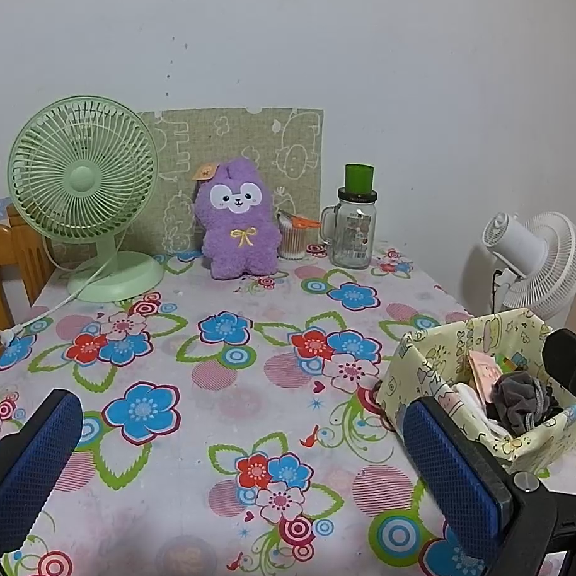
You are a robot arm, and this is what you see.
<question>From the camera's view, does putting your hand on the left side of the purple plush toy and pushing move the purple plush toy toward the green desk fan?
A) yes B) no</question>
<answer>B</answer>
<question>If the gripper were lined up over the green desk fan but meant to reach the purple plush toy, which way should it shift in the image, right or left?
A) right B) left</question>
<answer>A</answer>
